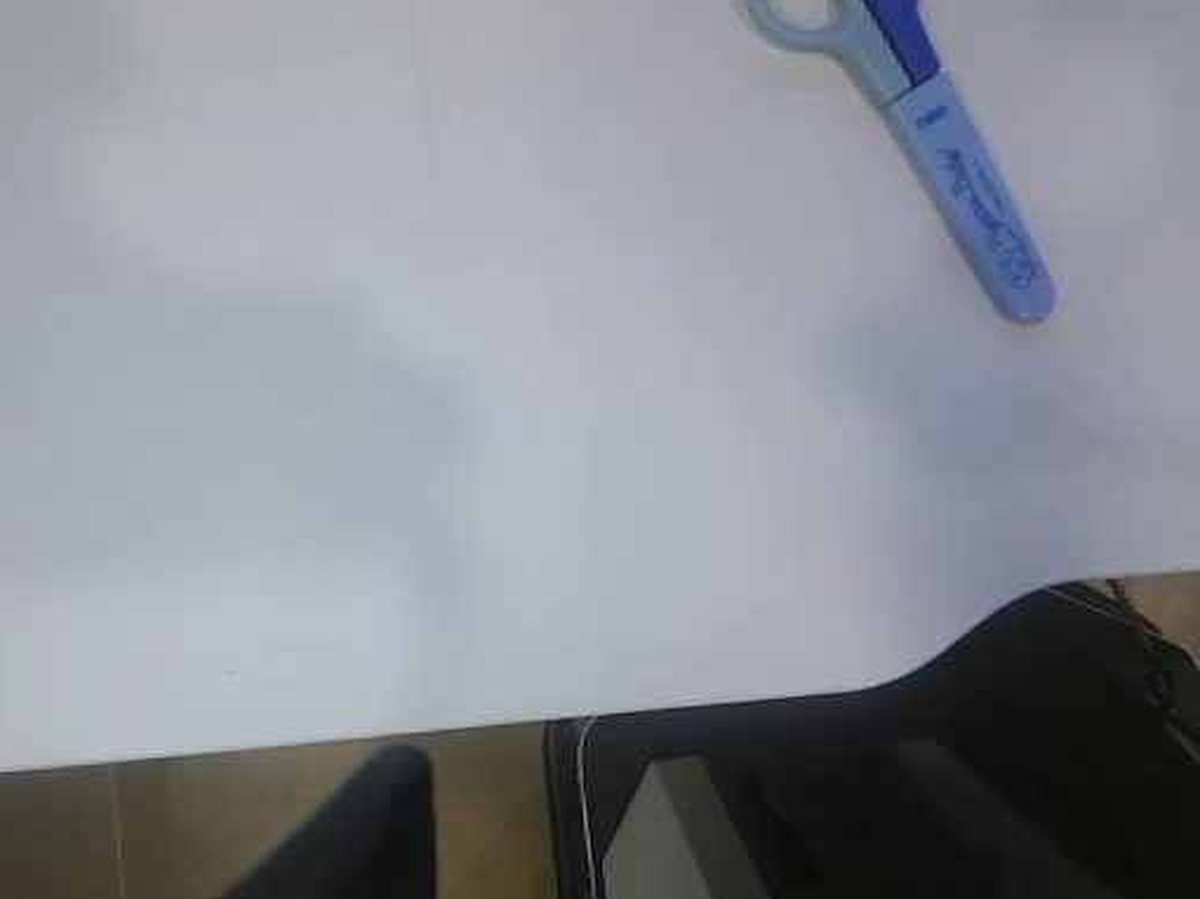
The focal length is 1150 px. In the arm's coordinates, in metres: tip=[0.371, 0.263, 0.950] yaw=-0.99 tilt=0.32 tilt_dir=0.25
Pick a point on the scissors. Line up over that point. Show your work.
Scissors: at (874, 34)
Where the gripper would land: (572, 595)
Offset right in the picture: about 0.076 m
Offset up in the picture: about 0.145 m
Picture right, in the arm's axes = (cos(yaw), sin(yaw)) = (cos(-0.99), sin(-0.99)) = (0.549, -0.836)
Picture up, in the arm's axes = (-sin(yaw), cos(yaw)) = (0.836, 0.549)
Move = offset right * picture right + offset up * picture up = 0.076 * (0.549, -0.836) + 0.145 * (0.836, 0.549) = (0.163, 0.016) m
Target = tip + move = (0.371, 0.263) + (0.163, 0.016) = (0.534, 0.279) m
Distance to move = sqrt(0.163^2 + 0.016^2) = 0.164 m
Lined up to begin with (within 0.02 m)? 0.164 >= 0.02, so no
